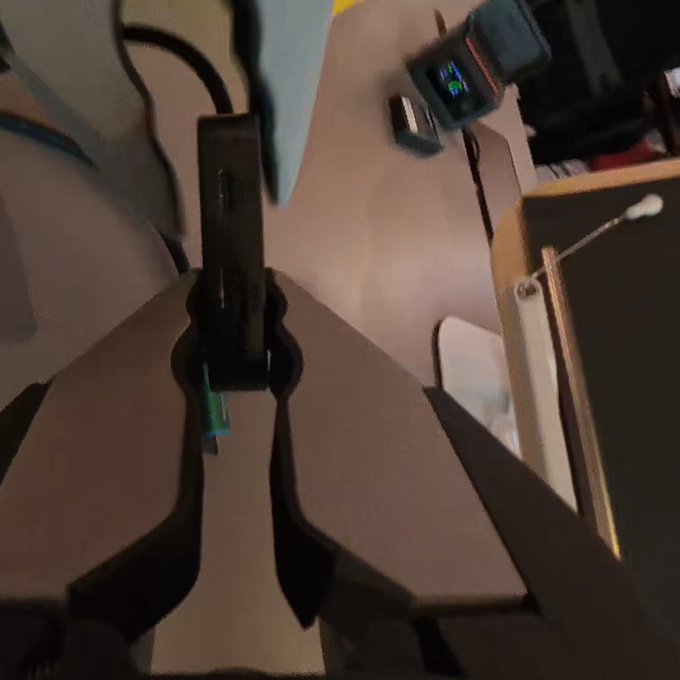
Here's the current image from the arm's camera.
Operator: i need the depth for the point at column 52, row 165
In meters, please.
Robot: 0.228 m.
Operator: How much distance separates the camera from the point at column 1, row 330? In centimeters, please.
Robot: 19.7 cm.
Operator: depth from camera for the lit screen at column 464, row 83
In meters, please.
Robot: 0.519 m.
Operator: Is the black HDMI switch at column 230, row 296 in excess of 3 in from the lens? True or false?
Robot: True.
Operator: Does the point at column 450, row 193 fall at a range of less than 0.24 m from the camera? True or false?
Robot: False.
